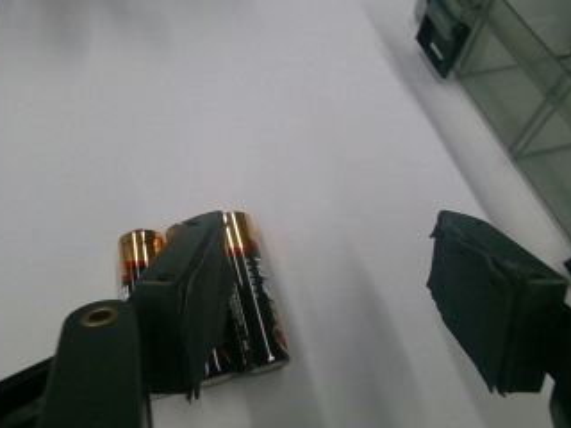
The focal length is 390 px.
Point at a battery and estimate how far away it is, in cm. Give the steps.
Pixel: (252, 304)
Edges: (231, 213), (268, 369)
Size in the image = sqrt((268 - 231)^2 + (369 - 213)^2) = 160 px
Actual size ≈ 5.0 cm
Distance from the camera = focal length * actual size / size in the image = 390 * 5.0 / 160 = 12.2 cm
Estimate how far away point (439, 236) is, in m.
0.09
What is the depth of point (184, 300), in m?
0.07
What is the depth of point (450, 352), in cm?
11.9
